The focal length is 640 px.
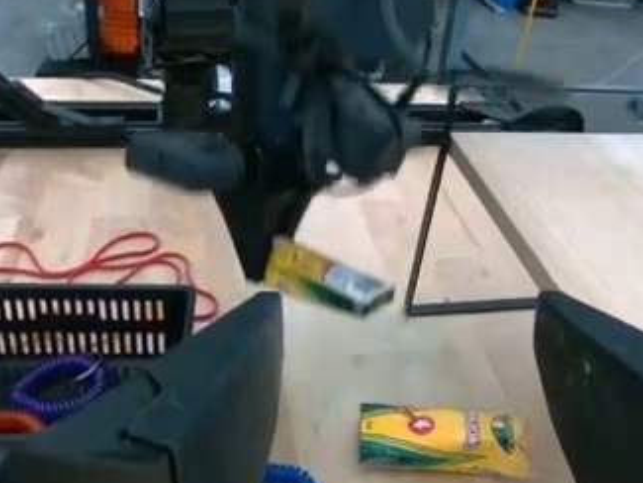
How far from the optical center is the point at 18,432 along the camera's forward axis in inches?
14.47

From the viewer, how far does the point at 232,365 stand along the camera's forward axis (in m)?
0.078

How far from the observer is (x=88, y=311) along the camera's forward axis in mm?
398

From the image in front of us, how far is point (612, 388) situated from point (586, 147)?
0.348m

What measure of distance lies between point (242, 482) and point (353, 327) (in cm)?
38.1

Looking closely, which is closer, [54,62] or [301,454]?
[301,454]

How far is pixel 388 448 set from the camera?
359 millimetres

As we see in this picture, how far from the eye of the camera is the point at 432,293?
1.637 ft

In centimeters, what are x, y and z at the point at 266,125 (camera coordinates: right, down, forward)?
(-2.8, -5.9, 32.5)

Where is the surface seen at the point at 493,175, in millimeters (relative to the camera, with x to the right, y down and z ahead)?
(96, -37, 353)

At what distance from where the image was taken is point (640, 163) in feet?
1.253

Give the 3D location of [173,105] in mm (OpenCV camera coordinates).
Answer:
(-150, -138, 647)

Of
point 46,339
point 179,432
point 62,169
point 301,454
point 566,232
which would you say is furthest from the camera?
point 62,169

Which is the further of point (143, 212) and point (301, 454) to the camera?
point (143, 212)

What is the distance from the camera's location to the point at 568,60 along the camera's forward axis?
3.145 m

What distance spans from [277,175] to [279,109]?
0.138ft

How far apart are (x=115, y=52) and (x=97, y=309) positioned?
2366 millimetres

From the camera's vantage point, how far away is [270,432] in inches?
3.78

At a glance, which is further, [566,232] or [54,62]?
[54,62]

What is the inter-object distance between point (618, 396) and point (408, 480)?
30.7 cm

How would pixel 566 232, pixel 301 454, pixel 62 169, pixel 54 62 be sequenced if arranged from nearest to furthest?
1. pixel 566 232
2. pixel 301 454
3. pixel 62 169
4. pixel 54 62

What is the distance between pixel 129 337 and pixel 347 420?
145 mm

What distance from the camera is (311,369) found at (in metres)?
0.427
